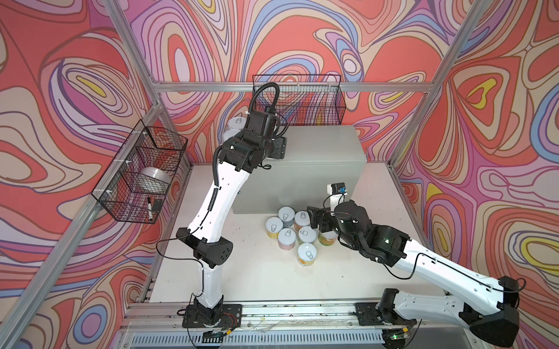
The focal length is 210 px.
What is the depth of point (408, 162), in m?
1.134
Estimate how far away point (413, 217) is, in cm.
107.2
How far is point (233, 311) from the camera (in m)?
0.747
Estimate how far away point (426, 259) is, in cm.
45.0
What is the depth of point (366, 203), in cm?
107.1
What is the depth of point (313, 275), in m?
0.843
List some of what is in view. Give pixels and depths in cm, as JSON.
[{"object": "aluminium base rail", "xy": [325, 324], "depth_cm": 73.5}]
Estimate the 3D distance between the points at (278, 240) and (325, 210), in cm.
33.7
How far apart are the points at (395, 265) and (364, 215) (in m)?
0.132
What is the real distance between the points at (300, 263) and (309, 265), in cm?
3.3
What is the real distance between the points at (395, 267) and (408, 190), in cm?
78.4
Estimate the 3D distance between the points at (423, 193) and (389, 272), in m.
0.739
